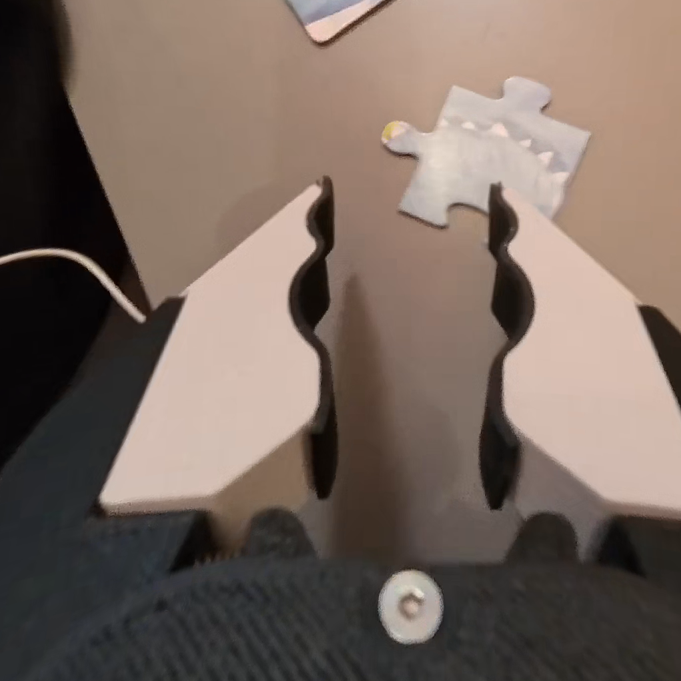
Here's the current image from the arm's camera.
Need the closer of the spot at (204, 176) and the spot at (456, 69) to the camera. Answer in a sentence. That would be the spot at (456, 69).
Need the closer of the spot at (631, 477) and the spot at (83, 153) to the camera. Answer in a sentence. That would be the spot at (631, 477).
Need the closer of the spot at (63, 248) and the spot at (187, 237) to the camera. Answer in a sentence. That would be the spot at (187, 237).
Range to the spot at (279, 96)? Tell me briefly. Maybe 0.179 metres.
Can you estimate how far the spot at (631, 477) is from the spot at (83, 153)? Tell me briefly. Close to 0.219 metres.
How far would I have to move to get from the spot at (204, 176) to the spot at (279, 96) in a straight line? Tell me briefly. Close to 0.038 metres.
